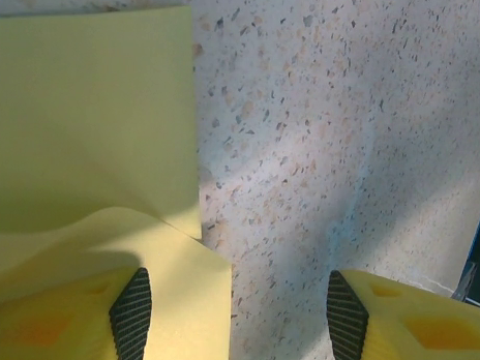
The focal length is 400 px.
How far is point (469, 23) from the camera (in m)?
0.232
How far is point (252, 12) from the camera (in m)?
0.099
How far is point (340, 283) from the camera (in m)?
0.082
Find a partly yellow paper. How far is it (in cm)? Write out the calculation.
Location: (45, 121)
Edge pixels: (51, 17), (51, 228)
Span in pixels = 228 − 17 = 211 px
Actual span ≈ 3.8 cm
Depth = focal length × actual span / span in pixels = 400 × 3.8 / 211 = 7.2 cm
